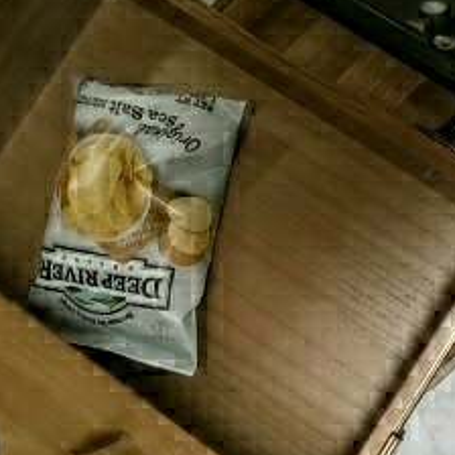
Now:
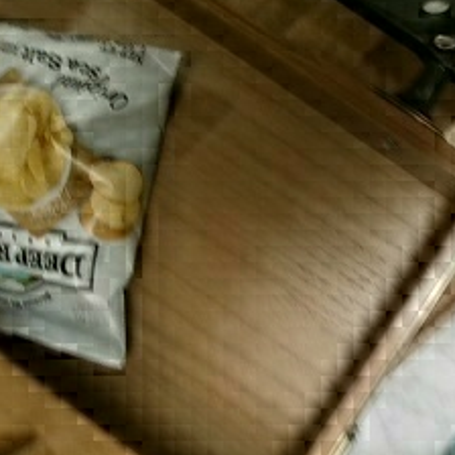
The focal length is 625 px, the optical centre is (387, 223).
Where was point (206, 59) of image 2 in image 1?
[269, 107]
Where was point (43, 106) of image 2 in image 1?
[127, 151]
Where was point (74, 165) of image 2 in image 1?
[153, 201]
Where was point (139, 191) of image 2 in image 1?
[209, 222]
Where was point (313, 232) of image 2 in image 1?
[362, 255]
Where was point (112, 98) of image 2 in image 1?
[186, 142]
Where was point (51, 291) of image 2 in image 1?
[133, 311]
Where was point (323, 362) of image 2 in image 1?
[373, 374]
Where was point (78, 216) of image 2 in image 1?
[157, 245]
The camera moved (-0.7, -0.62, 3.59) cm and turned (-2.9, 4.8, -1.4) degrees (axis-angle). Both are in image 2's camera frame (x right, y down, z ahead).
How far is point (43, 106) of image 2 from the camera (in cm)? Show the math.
In image 1: (127, 151)
Lens distortion: small
Corrected for the turn = (127, 151) rotated by (2.9, -4.8, 1.4) degrees = (63, 108)
Disparity in x = 63 - 43 = 20 px
Pixels from centre = 63 - 387 = -324 px
Depth = (focal length * move right - pixels from centre * move ahead) / disparity = (625 * (-0.7) - (-324) * 3.59) / 20 = (-437.5 - (-1163.16)) / 20 = 725.66 / 20 = 36.3 cm
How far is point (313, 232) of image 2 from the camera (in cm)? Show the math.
In image 1: (362, 255)
Lens distortion: small
Corrected for the turn = (362, 255) rotated by (2.9, -4.8, 1.4) degrees = (309, 222)
Disparity in y = 222 - 232 = -10 px
Pixels from centre = 222 - 223 = -1 px
Depth = (focal length * move down - pixels from centre * move ahead) / disparity = (625 * (-0.62) - (-1) * 3.59) / (-10) = (-387.5 - (-3.59)) / (-10) = -383.91 / (-10) = 38.4 cm
